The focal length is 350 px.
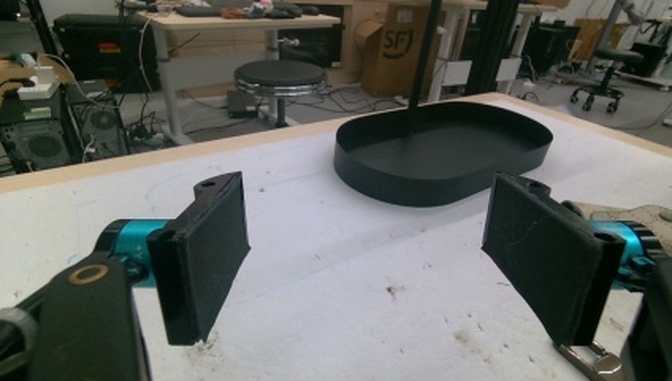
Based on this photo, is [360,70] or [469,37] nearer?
[469,37]

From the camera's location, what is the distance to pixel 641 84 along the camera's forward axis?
3799 mm

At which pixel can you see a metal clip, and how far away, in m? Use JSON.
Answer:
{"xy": [590, 361], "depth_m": 0.196}

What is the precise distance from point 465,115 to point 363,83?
8.344ft

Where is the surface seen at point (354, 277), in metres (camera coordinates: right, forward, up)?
(0.013, 0.240, -0.060)

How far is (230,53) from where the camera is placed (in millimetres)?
1735

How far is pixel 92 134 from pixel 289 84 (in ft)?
2.833

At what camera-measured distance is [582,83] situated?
338.9 centimetres

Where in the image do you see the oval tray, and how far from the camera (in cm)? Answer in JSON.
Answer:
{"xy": [373, 170], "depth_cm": 30.9}

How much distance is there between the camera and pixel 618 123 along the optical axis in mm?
2686

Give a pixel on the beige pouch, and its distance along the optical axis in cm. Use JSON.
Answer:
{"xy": [658, 213], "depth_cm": 27.7}

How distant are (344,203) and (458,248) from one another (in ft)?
0.342

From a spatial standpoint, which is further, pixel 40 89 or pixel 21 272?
pixel 40 89

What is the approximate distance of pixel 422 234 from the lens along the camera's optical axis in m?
0.285

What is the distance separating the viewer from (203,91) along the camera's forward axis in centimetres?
234.9

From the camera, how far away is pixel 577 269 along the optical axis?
0.071 meters

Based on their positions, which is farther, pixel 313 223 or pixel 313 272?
pixel 313 223

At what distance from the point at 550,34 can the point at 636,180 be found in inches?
148.83

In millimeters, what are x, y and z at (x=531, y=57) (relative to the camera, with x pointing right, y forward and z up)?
(2042, 3569, 1385)

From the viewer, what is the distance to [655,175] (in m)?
0.412
